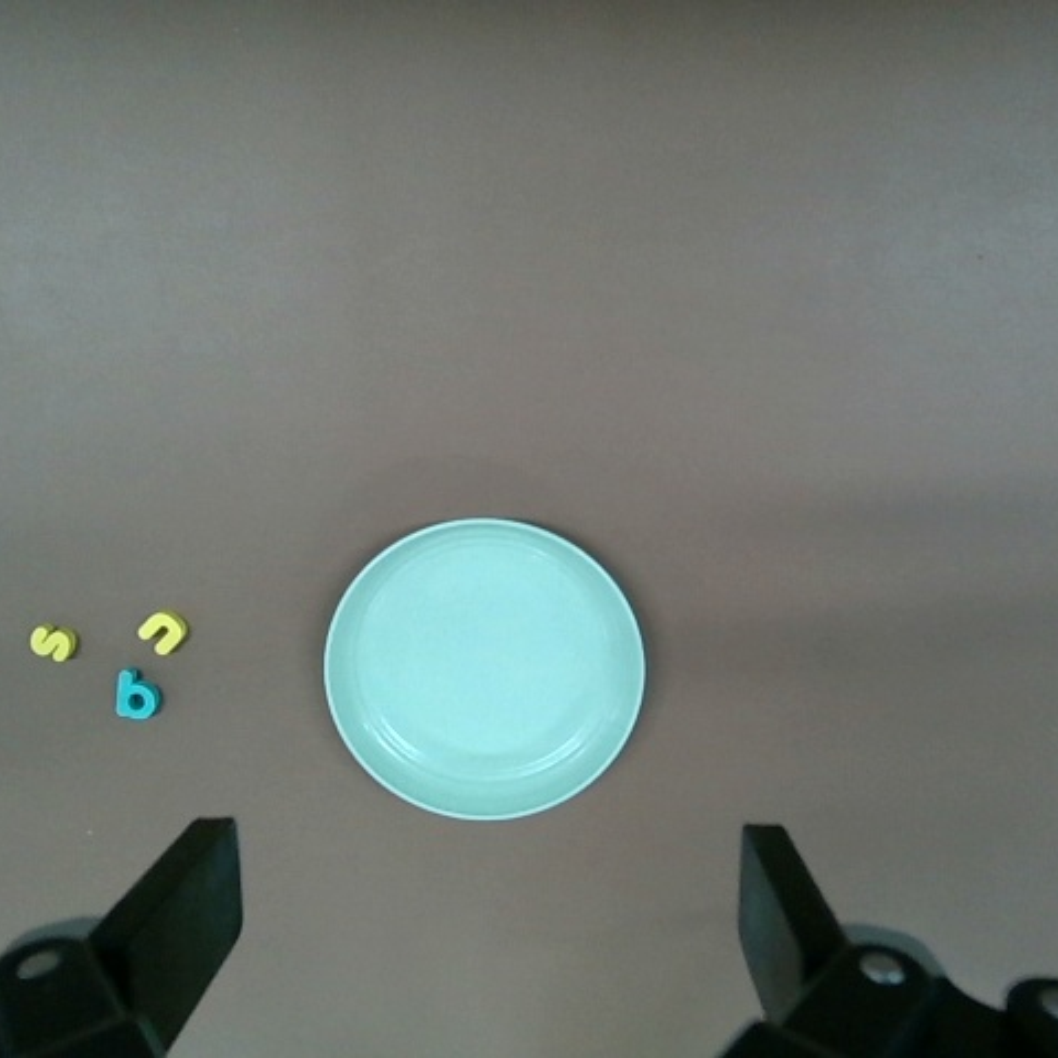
Would the blue plate near (483, 655) go between two walls 10 cm apart?
Answer:
nope
